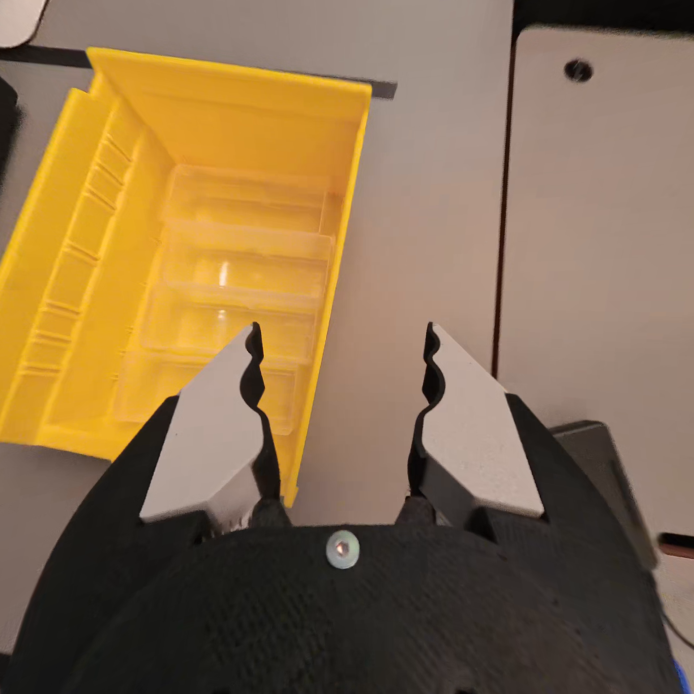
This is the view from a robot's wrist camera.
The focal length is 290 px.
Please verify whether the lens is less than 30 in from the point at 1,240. yes
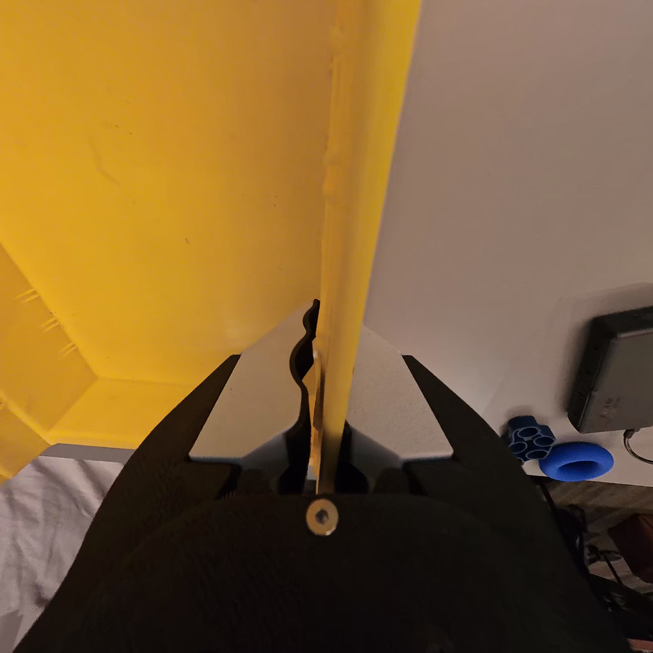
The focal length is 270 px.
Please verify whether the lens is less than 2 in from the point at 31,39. no
